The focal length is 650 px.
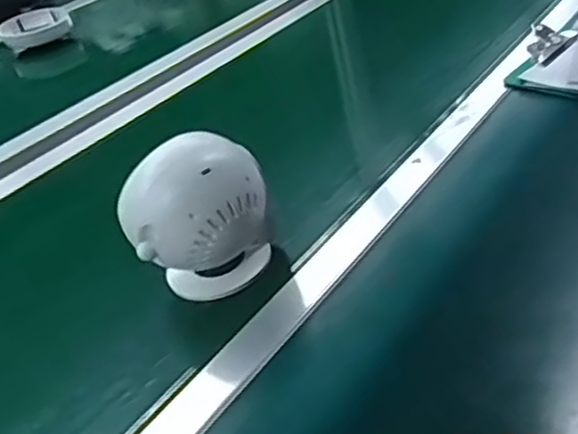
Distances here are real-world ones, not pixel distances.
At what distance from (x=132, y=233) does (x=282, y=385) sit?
0.556 feet

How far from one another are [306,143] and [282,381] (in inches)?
34.24

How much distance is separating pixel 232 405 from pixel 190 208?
153mm

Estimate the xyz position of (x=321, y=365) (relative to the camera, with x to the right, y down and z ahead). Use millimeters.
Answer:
(28, 118, 528)

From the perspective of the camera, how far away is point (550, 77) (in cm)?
73.8

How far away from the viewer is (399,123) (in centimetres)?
151.0

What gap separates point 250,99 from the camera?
4.038ft

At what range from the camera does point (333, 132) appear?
137.7 cm

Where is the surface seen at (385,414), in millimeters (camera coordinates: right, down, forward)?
(75, 151, 499)

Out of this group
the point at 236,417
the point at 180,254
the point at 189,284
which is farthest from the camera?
the point at 189,284

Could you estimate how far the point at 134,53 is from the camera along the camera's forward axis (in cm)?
154.2

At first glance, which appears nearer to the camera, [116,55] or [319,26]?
[319,26]

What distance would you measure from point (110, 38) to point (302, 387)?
1.187 m

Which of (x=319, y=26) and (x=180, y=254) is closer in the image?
(x=180, y=254)

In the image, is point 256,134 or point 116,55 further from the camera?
point 116,55

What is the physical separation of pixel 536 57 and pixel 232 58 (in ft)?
1.840

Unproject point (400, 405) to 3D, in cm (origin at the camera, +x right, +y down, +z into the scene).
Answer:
(8.7, 14.6, 50.3)

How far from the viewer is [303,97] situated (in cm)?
130.5

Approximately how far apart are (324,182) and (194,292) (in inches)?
31.87

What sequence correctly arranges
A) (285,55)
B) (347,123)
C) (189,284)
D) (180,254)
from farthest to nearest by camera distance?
(347,123) > (285,55) > (189,284) > (180,254)

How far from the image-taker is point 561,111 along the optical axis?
69.2 cm

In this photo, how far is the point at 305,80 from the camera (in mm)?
1297

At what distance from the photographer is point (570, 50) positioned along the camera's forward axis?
77.3cm
